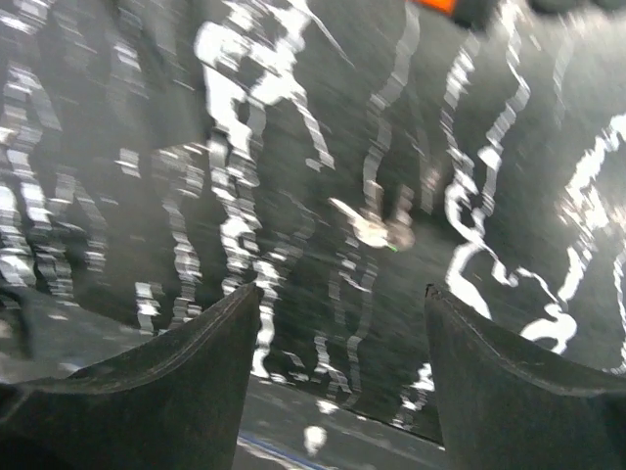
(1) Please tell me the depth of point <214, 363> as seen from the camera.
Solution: 10.7cm.
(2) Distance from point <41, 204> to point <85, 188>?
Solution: 5.1cm.
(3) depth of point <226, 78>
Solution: 22.5cm.
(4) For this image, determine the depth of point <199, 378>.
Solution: 9.6cm.
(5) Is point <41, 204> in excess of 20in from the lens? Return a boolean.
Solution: False
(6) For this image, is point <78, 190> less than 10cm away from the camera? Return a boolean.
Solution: False
